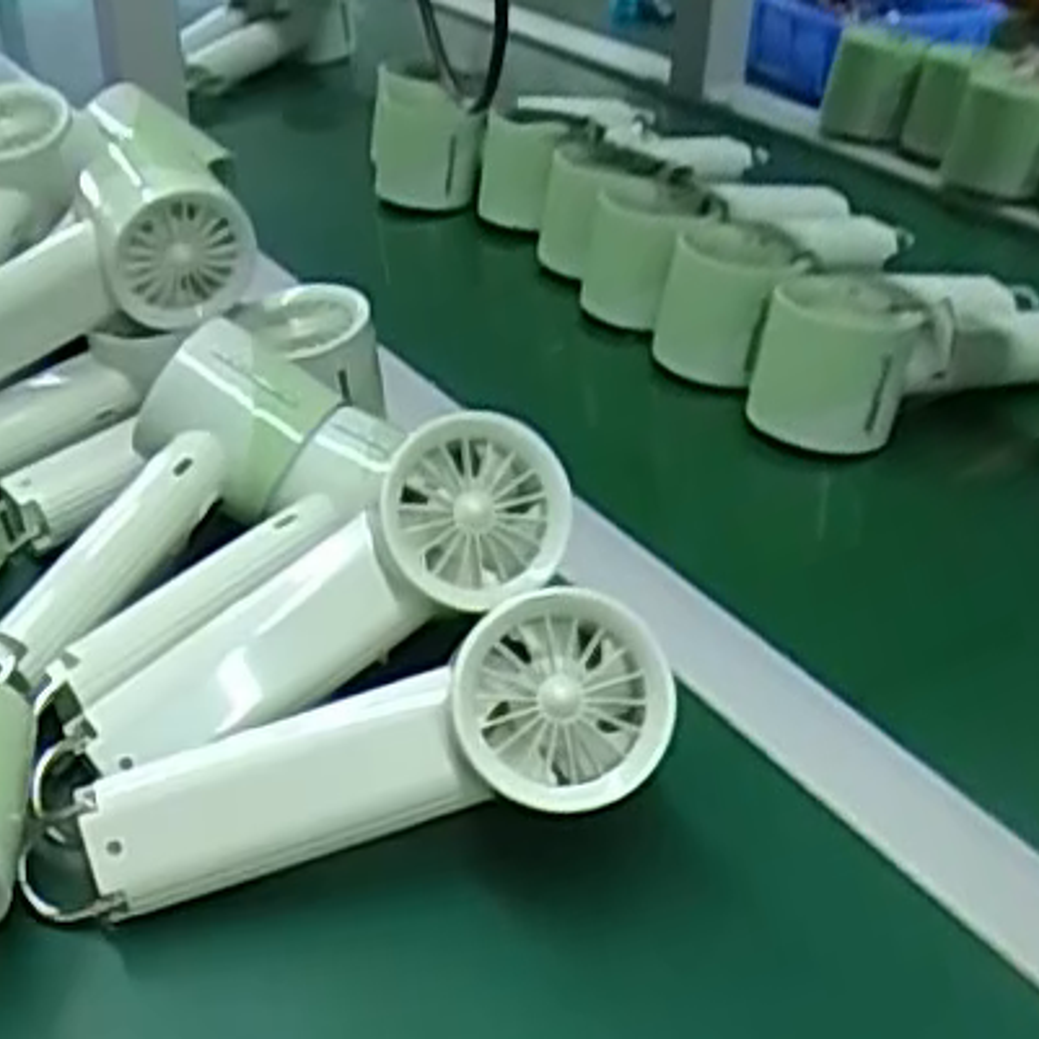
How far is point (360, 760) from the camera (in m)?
0.40
